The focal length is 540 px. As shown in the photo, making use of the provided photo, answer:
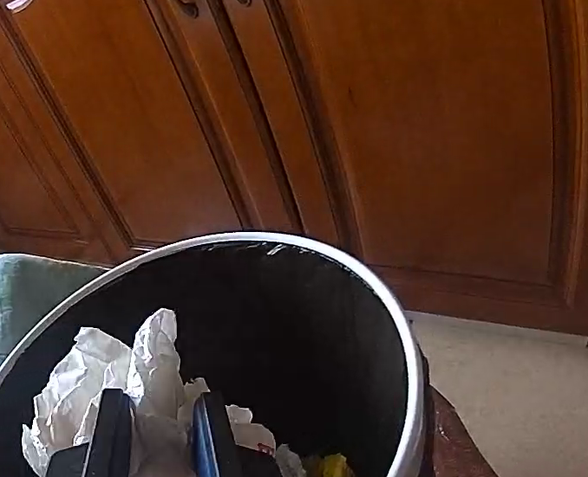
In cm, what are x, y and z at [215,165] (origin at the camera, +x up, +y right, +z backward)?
(10.7, -11.3, -77.2)

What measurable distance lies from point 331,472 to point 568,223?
0.482 meters

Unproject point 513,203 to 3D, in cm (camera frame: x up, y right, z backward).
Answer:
(4.5, 27.2, -61.2)

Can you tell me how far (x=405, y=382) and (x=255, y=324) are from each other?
0.368ft

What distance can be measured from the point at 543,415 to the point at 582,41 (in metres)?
0.454

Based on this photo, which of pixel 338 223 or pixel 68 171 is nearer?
pixel 338 223

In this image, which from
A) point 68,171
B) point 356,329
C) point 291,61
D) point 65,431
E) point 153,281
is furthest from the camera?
point 68,171

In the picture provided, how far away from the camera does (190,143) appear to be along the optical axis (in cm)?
75.9

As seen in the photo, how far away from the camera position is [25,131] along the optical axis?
89.9cm

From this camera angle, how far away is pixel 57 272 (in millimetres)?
398

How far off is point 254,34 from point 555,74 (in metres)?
0.341

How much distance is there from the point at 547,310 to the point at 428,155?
285 mm

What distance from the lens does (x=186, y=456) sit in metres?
0.115

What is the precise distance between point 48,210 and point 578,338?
104.3 centimetres

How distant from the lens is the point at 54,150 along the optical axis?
2.964 ft

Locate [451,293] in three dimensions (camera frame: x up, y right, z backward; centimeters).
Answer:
(-7.5, 23.3, -75.4)

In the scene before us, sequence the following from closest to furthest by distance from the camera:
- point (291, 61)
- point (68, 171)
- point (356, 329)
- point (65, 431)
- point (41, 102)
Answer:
point (65, 431), point (356, 329), point (291, 61), point (41, 102), point (68, 171)

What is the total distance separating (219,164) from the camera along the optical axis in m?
0.766

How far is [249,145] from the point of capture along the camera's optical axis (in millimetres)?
717

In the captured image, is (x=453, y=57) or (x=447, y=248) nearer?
(x=453, y=57)

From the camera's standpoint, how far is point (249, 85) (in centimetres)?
64.9

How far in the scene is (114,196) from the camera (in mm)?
932

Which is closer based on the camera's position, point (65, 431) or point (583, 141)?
point (65, 431)
